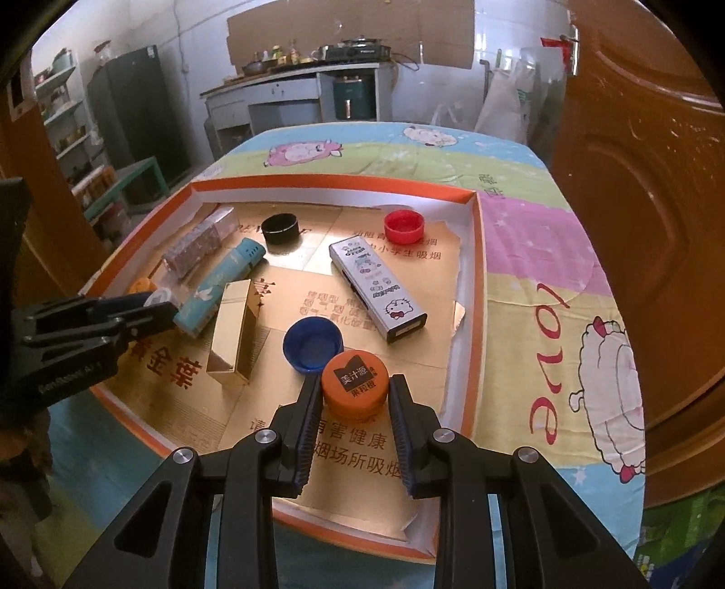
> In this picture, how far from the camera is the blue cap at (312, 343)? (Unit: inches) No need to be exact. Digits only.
6
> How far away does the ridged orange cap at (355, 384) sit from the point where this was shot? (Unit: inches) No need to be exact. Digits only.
5
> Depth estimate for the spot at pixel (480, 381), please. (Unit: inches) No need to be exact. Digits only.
4
